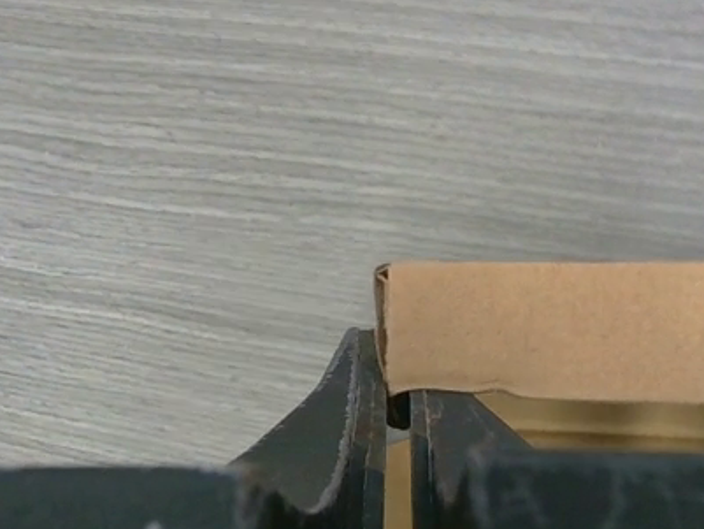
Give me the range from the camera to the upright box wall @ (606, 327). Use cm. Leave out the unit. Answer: 11.5
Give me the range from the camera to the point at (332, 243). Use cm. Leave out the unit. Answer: 20.7
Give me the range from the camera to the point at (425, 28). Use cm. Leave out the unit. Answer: 22.0
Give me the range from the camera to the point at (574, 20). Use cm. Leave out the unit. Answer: 21.0
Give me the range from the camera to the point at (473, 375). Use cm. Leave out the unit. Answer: 11.8
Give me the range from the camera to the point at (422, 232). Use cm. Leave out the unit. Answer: 20.2
